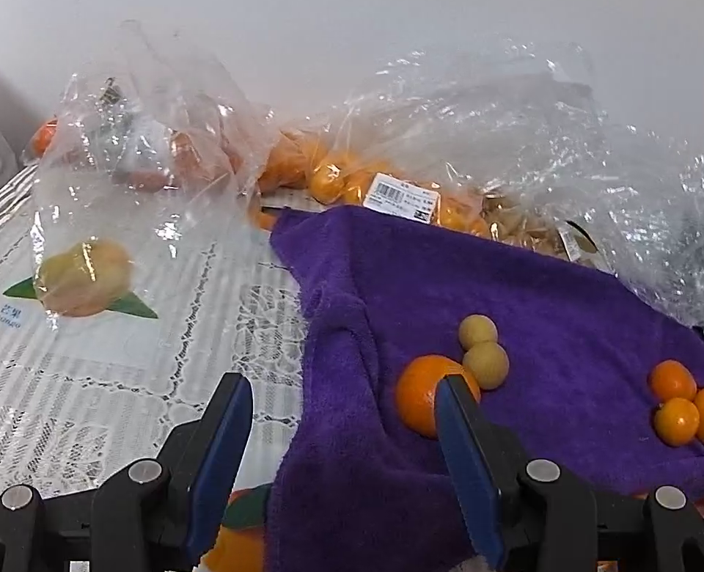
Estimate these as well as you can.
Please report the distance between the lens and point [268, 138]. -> 349 mm
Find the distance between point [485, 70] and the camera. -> 399 mm
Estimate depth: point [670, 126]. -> 457 mm
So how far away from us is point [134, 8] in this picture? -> 345 mm
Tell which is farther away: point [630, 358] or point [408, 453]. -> Point [630, 358]
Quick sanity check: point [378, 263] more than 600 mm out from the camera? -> No
